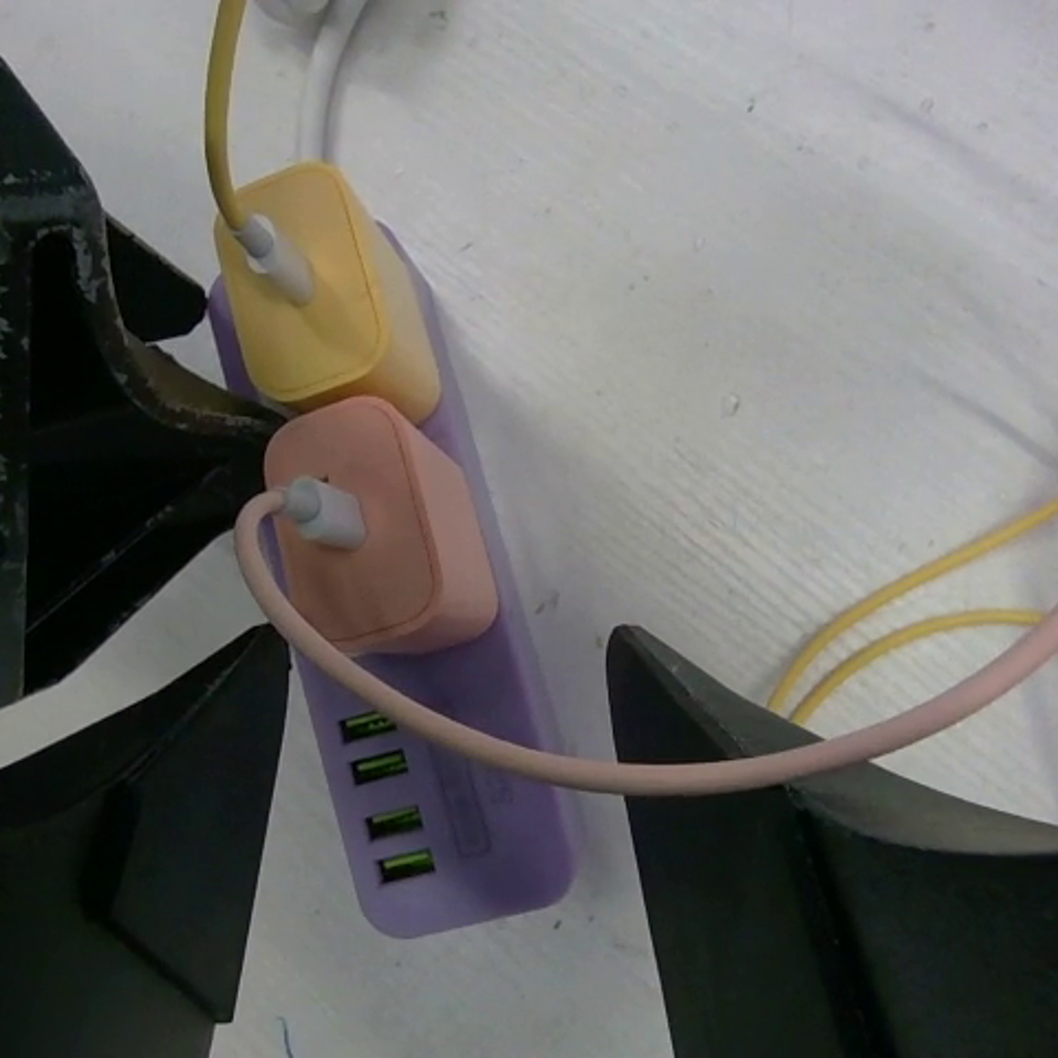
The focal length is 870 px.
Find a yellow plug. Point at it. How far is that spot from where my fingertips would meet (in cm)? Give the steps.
Where the fingertips would meet: at (445, 647), depth ~ 14.9 cm
Yellow plug: at (355, 340), depth ~ 14.8 cm
Forward = object depth - fingertip depth = 14.8 - 14.9 = -0.1 cm
Right of the fingertips ~ -1.5 cm
Down from the fingertips ~ -5.2 cm
Total distance = sqrt(forward**2 + right**2 + down**2) = sqrt((-0.1)**2 + (-1.5)**2 + (-5.2)**2) = 5.4 cm
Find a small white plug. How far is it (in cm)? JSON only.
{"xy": [327, 512], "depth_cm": 13.1}
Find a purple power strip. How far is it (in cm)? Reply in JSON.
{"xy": [497, 832], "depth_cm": 18.0}
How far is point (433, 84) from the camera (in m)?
0.23
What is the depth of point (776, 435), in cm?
20.5
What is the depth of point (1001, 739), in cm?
19.1
